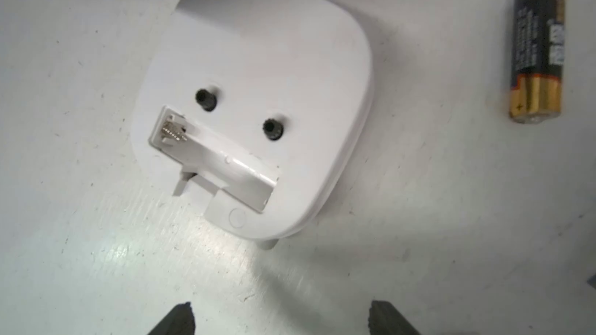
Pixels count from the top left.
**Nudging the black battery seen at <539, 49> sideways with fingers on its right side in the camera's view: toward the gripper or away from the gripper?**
toward the gripper

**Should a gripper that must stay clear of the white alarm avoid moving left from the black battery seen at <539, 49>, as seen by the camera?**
yes

